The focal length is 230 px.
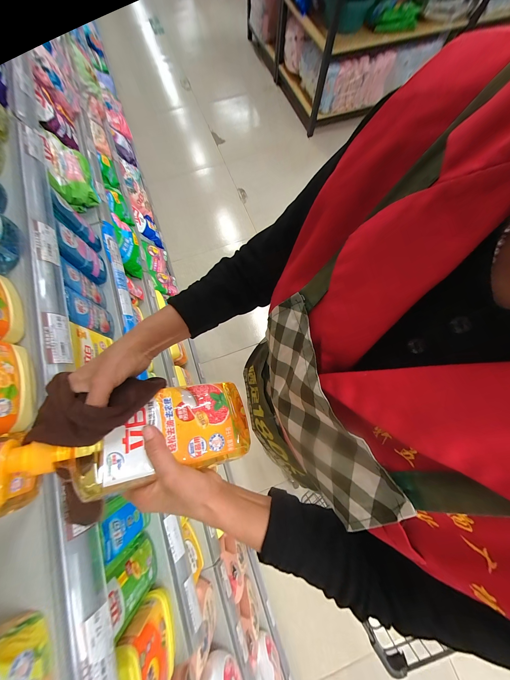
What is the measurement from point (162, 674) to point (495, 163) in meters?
0.821

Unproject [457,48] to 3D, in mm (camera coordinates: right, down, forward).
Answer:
(135, -195, 153)

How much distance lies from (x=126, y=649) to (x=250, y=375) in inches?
19.04

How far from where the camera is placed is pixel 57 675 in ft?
0.838

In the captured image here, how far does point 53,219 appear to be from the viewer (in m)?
0.560

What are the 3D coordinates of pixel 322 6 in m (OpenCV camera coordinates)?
(0.441, -2.185, 1.499)

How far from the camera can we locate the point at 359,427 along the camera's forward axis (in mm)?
192

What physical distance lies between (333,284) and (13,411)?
42.3 cm

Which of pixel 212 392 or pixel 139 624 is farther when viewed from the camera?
pixel 139 624

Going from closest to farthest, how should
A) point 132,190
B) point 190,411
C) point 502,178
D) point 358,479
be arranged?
point 502,178
point 358,479
point 190,411
point 132,190

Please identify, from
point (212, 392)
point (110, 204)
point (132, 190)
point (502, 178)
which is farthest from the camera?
point (132, 190)

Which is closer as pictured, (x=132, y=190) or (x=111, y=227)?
(x=111, y=227)

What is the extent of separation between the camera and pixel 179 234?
150.0cm

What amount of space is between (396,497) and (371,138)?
269mm

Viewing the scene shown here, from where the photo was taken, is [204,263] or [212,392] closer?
[212,392]

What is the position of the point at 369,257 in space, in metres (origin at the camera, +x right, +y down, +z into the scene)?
(0.085, -0.061, 0.170)

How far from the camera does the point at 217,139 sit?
1862 mm

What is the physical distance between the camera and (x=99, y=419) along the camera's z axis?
212 millimetres

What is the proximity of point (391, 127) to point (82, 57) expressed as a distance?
2.129 metres

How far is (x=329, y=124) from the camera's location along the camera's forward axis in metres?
1.912

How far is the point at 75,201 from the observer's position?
73.3cm

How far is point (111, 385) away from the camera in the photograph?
24.2 cm

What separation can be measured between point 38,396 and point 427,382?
1.527 feet
